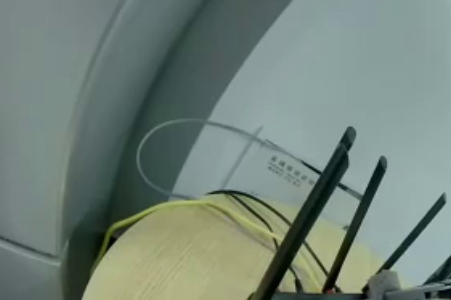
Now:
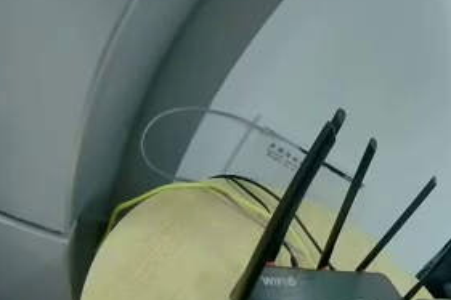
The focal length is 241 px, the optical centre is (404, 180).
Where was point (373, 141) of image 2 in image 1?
[383, 160]
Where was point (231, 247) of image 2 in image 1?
[232, 270]
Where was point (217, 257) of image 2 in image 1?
[217, 281]
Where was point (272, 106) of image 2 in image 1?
[273, 119]
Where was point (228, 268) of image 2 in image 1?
[229, 293]
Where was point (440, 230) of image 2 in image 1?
[444, 242]
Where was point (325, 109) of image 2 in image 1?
[328, 122]
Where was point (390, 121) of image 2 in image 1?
[395, 133]
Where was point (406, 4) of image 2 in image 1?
[411, 13]
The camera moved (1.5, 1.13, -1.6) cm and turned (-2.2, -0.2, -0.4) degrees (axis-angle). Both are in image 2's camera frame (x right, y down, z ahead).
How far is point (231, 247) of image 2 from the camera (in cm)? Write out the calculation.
Same point in image 1: (232, 270)
Lens distortion: too large to triangulate
Depth by eye ≈ 27.1 cm
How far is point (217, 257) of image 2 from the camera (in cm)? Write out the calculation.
Same point in image 1: (217, 281)
Lens distortion: too large to triangulate
Depth by eye ≈ 24.2 cm
